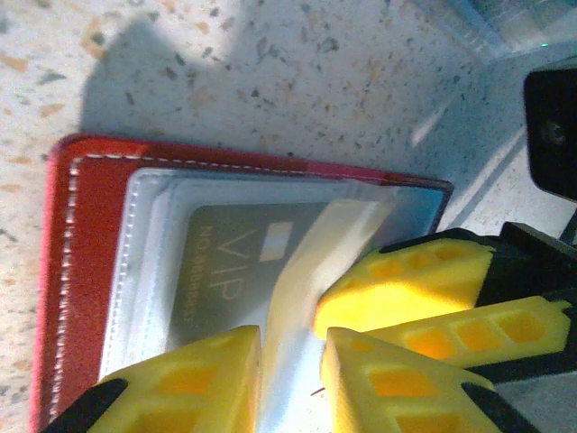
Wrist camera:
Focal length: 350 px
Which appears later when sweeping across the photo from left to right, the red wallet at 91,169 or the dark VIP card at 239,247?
the dark VIP card
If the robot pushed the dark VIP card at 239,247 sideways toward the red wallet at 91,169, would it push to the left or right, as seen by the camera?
left
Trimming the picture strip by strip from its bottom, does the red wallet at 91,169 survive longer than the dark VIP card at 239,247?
yes
